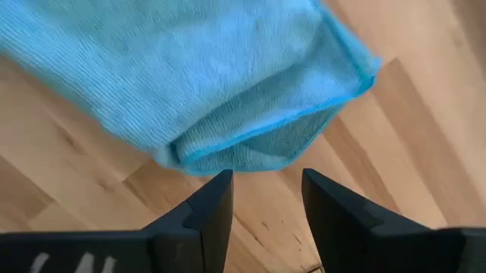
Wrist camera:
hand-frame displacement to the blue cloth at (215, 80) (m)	left 0.029, up 0.036 and forward 0.056
